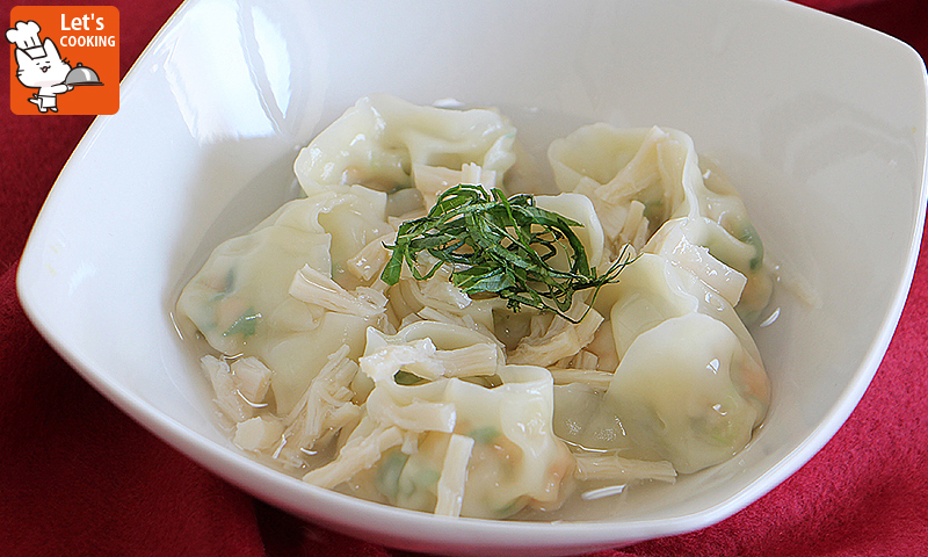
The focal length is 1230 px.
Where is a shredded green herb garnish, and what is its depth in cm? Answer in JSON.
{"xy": [499, 248], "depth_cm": 27.3}
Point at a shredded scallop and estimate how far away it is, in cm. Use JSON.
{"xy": [356, 457], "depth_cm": 24.6}
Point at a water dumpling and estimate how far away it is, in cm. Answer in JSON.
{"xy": [689, 392], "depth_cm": 25.9}
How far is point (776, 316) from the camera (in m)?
0.293
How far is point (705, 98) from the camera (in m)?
0.334
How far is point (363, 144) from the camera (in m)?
0.326
